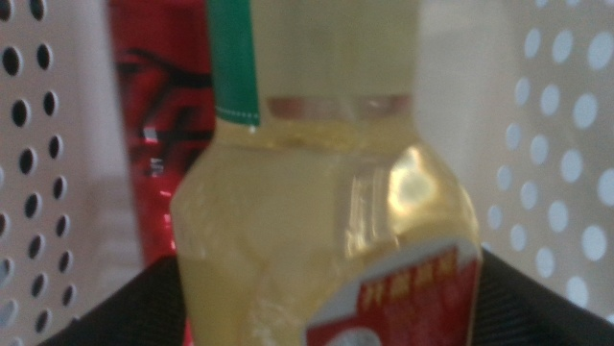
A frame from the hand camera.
Input: In the tool frame, what is the left/right and up/down move toward the yellow-liquid bottle near x=326, y=193?
Output: Shift it 0.3 centimeters right and 0.9 centimeters up.
Input: How much should the hand move up or down, in its own frame, to line up with the red soda can near x=158, y=115?
Output: 2.6 centimeters up in the tool frame.
Input: Homework: given the wrist camera view, must the robot's hand move up or down to point directly at the perforated dustbin near x=566, y=126?
Output: Head up to aim at the perforated dustbin near x=566, y=126.
Input: How far does the TCP still need to travel forward to reach the level of the yellow-liquid bottle near x=326, y=193?
Output: 4.3 centimeters from the fingertips.
Input: Relative to my fingertips, how far to the side is the perforated dustbin near x=566, y=126?
Output: It comes to 10.8 centimeters right.
Input: what sideways move puts the gripper in line with the red soda can near x=158, y=115?
Output: 7.0 centimeters left, more or less.
